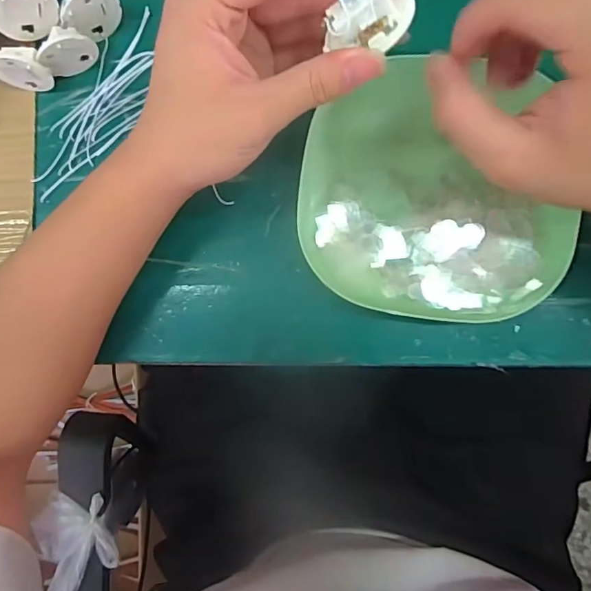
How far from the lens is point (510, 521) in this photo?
0.483 meters

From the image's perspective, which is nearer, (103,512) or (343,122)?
(343,122)

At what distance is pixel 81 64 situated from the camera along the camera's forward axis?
0.978 ft

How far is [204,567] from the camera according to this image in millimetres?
459

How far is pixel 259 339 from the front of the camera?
30.6 centimetres

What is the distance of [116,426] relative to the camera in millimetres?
471

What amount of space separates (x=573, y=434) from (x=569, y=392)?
0.132 ft

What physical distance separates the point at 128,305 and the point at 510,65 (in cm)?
24.2

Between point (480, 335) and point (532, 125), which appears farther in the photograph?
point (480, 335)

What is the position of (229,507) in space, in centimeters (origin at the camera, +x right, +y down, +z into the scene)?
(-6.7, 20.5, 48.0)

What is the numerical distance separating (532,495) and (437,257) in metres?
0.318

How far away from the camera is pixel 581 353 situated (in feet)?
0.986

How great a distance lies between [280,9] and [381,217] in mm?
131

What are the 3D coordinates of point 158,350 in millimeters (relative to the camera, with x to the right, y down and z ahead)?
(-88, 35, 303)

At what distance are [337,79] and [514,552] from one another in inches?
17.61

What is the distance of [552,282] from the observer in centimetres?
27.6

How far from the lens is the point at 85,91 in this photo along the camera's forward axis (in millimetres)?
307

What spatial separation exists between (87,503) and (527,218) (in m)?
0.426

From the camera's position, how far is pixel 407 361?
0.988 feet

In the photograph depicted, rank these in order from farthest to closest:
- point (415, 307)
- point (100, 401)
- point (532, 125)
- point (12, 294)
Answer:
point (100, 401)
point (415, 307)
point (12, 294)
point (532, 125)

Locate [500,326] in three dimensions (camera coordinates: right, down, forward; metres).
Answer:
(0.115, 0.017, 0.301)

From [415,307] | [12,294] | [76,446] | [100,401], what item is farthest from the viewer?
[100,401]

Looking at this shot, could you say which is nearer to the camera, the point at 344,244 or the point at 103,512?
the point at 344,244
